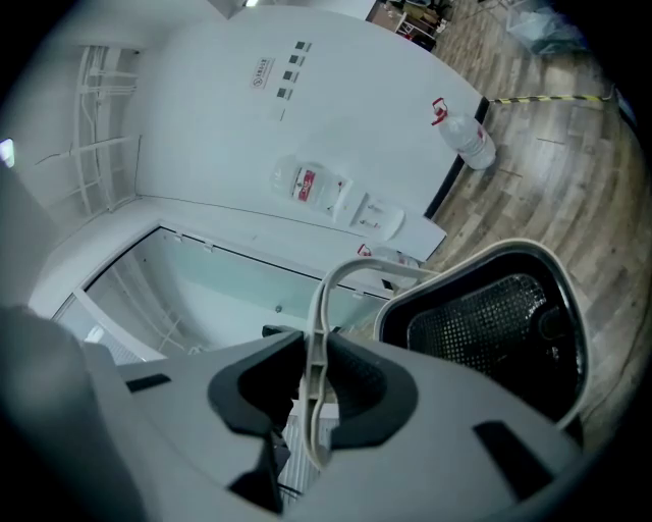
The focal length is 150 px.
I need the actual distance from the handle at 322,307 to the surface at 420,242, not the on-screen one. around 110.4 cm
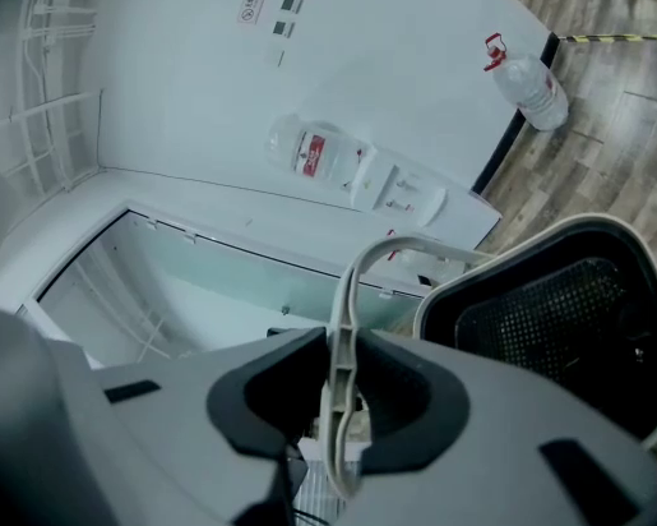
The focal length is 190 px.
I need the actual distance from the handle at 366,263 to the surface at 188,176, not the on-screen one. around 145.7 cm
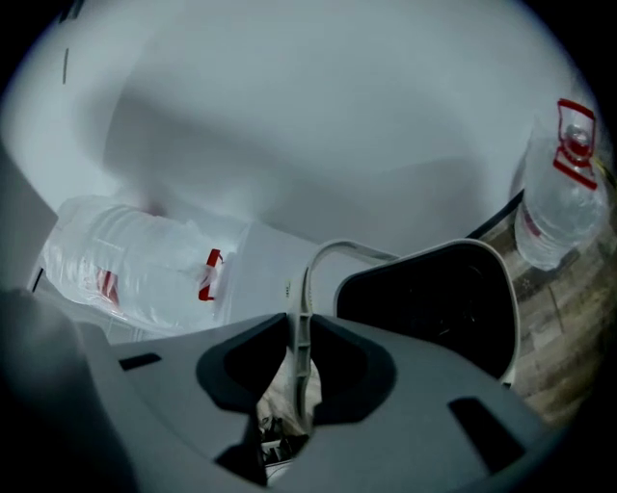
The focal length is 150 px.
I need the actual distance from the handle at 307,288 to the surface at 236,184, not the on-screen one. around 22.7 cm
